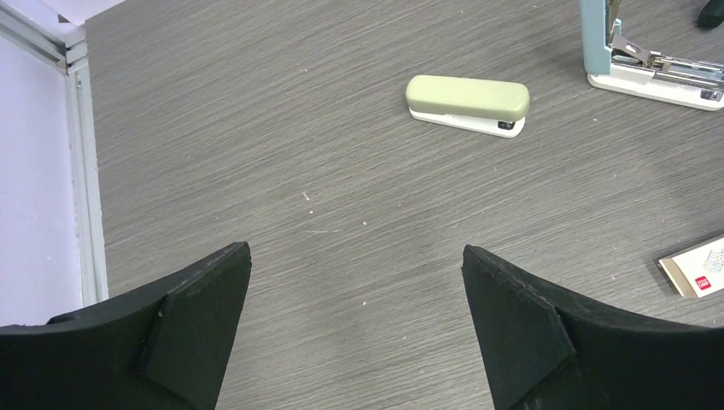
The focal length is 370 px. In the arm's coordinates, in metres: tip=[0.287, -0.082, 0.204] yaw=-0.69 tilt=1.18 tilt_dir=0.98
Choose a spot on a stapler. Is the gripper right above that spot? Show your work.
Stapler: pixel (481, 106)
Where the gripper would land: (407, 287)
Error right in the image ≈ 0.072 m
Error up in the image ≈ 0.141 m
Image right, in the arm's axes = (cos(yaw), sin(yaw)) = (cos(-0.69), sin(-0.69)) = (0.771, -0.637)
Image up, in the arm's axes = (-sin(yaw), cos(yaw)) = (0.637, 0.771)
Move = error right × image right + error up × image up = 0.072 × (0.771, -0.637) + 0.141 × (0.637, 0.771) = (0.145, 0.063) m
Target = tip + move = (0.287, -0.082) + (0.145, 0.063) = (0.432, -0.019) m
Length of the move = √(0.145² + 0.063²) = 0.158 m
Lined up (within 0.02 m)? 0.158 ≥ 0.02, so no
